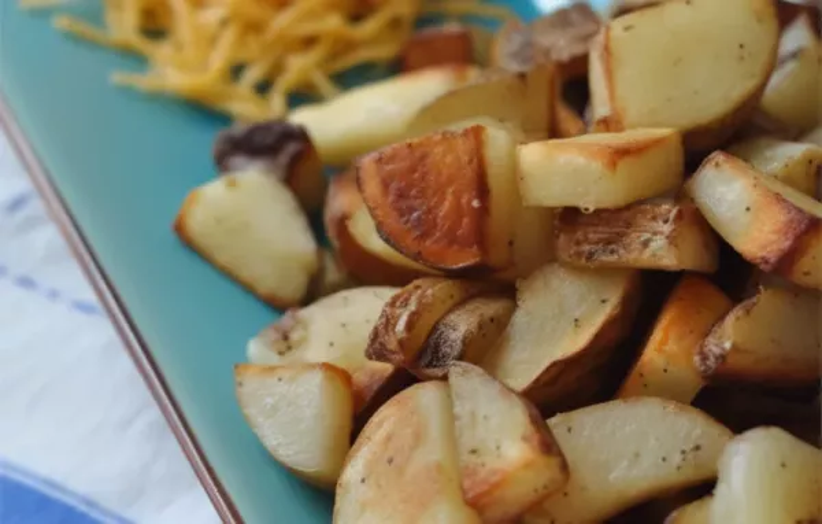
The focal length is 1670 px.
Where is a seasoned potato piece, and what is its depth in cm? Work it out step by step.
Position in the image: (374, 111)
Edge pixels: (311, 140), (474, 67)
Apparent size = √((474 − 311)² + (140 − 67)²) = 179 px
Real size ≈ 3.8 cm
Depth = focal length × real size / apparent size = 1670 × 3.8 / 179 = 35.5 cm
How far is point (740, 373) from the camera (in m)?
0.280
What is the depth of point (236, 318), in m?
0.333
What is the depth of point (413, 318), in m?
0.292
